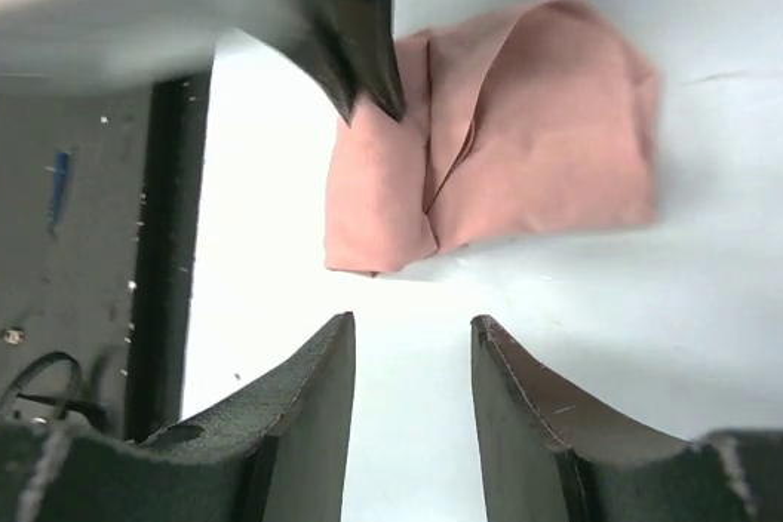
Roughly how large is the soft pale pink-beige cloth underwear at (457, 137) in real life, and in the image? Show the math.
Actual span ≈ 12.3 cm
Endpoints: (330, 162), (657, 100)
Span in the image = √((657 − 330)² + (162 − 100)²) = 333 px
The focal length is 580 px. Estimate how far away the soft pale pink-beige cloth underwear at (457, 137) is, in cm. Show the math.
Distance = focal length × actual span / span in the image = 580 × 12.3 / 333 = 21.4 cm
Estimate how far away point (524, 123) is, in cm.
21.2
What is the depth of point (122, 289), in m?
0.297
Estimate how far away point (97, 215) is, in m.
0.304
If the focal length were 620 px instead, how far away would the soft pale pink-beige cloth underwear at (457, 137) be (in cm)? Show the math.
Distance = focal length × actual span / span in the image = 620 × 12.3 / 333 = 22.9 cm
